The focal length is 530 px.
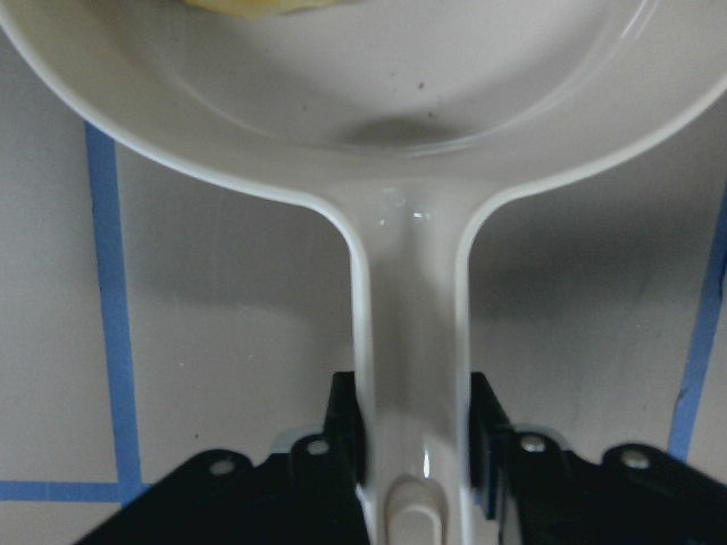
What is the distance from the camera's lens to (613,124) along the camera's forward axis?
0.157 m

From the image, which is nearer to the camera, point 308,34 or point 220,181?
point 220,181

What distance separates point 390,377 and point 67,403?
0.483ft

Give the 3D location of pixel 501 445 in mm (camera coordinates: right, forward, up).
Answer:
(27, 111, -37)

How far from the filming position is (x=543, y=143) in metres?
0.170

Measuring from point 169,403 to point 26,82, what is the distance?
5.08 inches

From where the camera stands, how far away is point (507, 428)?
0.387 ft

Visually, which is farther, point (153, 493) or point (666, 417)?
point (666, 417)

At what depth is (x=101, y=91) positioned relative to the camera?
5.71 inches

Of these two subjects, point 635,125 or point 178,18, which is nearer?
point 635,125

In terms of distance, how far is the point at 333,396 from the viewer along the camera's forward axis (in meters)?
0.136

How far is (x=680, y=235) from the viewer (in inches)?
8.22

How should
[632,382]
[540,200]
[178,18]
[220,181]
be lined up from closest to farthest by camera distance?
[220,181], [178,18], [540,200], [632,382]

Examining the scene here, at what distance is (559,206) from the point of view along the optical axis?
0.667ft

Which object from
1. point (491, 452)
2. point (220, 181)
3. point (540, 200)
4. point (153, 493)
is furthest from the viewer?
point (540, 200)

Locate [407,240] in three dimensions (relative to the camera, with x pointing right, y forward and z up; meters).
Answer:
(0.009, 0.147, 0.009)

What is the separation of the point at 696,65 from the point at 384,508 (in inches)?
5.90

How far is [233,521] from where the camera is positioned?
0.297ft

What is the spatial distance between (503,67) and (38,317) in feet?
0.645

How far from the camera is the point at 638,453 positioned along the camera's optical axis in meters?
0.103

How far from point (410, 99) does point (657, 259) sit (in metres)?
0.117

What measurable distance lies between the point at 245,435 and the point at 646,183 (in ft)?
0.619

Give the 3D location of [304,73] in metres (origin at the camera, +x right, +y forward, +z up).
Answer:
(-0.023, 0.183, 0.068)
